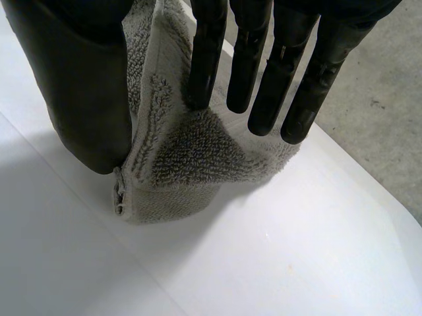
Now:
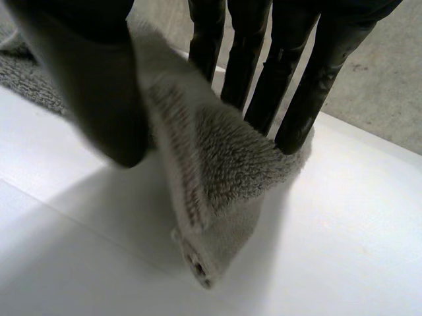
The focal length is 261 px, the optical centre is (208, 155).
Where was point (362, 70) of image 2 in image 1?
[379, 108]
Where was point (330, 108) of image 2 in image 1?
[336, 134]
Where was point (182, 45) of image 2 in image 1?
hidden
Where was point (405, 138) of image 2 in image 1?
[395, 185]
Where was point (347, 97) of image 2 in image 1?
[356, 129]
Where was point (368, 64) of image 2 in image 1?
[387, 104]
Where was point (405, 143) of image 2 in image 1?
[393, 190]
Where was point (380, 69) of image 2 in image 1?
[396, 112]
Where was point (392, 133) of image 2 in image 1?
[385, 176]
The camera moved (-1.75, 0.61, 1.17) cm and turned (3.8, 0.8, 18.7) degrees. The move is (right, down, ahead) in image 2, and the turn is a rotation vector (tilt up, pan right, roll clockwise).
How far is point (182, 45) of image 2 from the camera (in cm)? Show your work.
Same point in image 1: hidden, so can't triangulate
Depth by eye: about 60.5 cm
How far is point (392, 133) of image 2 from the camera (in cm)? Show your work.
Same point in image 1: (385, 176)
Lens distortion: small
Without the rotation = (385, 176) rotated by (-3.8, -0.8, -18.7) degrees = (380, 136)
Parallax in x = 380 - 392 = -12 px
Pixels from centre = 380 - 208 = 172 px
Depth = (focal length * move right - pixels from centre * move ahead) / parallax = (261 * (-1.75) - 172 * 1.17) / (-12) = (-456.75 - 201.24) / (-12) = -657.99 / (-12) = 54.8 cm
